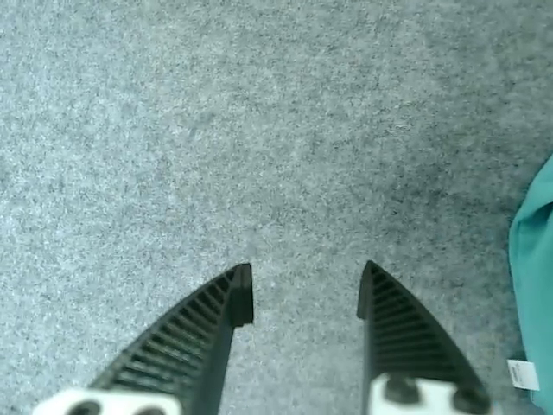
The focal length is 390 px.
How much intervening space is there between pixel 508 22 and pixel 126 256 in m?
0.275

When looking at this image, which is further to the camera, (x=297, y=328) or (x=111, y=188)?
(x=111, y=188)

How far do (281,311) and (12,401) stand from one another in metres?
0.205

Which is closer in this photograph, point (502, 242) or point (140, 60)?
point (502, 242)

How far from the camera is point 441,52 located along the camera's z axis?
0.229 meters

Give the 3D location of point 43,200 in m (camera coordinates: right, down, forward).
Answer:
(-0.165, -0.006, 0.279)

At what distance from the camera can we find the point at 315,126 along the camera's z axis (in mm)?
242

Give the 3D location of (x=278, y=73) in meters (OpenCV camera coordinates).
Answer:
(0.002, -0.086, 0.250)

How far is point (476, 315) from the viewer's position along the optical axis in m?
0.217

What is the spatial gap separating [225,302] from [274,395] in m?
0.152

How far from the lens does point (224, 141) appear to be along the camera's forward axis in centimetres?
25.4

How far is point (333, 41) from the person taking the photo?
0.244 m

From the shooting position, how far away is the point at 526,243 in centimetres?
19.7

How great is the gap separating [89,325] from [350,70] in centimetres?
23.8

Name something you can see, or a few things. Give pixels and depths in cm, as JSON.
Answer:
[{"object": "small white tag", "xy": [524, 373], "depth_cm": 20.5}]

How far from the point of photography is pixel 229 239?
24.9 cm

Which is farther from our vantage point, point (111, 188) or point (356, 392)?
point (111, 188)

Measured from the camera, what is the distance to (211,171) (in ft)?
0.835
